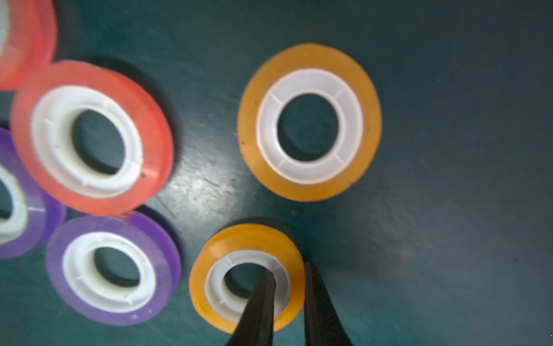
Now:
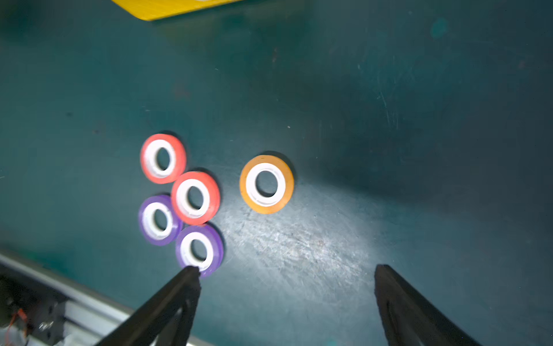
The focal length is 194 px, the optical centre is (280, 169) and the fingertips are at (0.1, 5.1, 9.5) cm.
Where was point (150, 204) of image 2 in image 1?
out of view
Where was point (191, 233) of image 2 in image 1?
[89, 235]
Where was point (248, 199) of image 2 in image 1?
[257, 162]
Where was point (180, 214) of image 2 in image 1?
[55, 186]
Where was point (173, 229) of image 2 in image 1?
[33, 219]
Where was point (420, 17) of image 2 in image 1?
out of view
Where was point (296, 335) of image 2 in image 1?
out of view
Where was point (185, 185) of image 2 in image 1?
[60, 103]
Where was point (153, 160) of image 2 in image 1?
out of view
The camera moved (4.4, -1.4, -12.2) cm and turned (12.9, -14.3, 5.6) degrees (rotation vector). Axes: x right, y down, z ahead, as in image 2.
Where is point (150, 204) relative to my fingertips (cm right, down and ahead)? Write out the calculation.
Match in image 1: out of view, so can't triangulate
Depth by eye ≈ 22.3 cm
Right of the camera ≈ -15.1 cm
Down from the camera ≈ 3.8 cm
From the fingertips = (right, down, depth) - fingertips = (-15.1, 3.8, 22.3) - (0.1, 5.1, 9.5) = (-15.2, -1.3, 12.8) cm
Between the fingers? no
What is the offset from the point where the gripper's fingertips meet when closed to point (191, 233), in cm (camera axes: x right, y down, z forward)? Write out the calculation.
Match in image 1: (89, 235)
Lens distortion: small
Corrected for the turn = (89, 235) rotated by (-12.9, 14.3, -5.6) degrees = (161, 286)
Parallax in y = 286 - 233 = 53 px
Pixels from centre = 286 - 169 = 117 px
Depth = (focal length × move down - pixels from centre × move ahead) / parallax = (194 × (-1.4) - 117 × (-12.2)) / 53 = (-271.6 - (-1427.4)) / 53 = 1155.8 / 53 = 21.8 cm
Right of the camera ≈ -10.2 cm
Down from the camera ≈ 6.8 cm
From the fingertips = (right, down, depth) - fingertips = (-10.2, 6.8, 21.8) - (0.1, 5.1, 9.5) = (-10.3, 1.7, 12.3) cm
Between the fingers? no
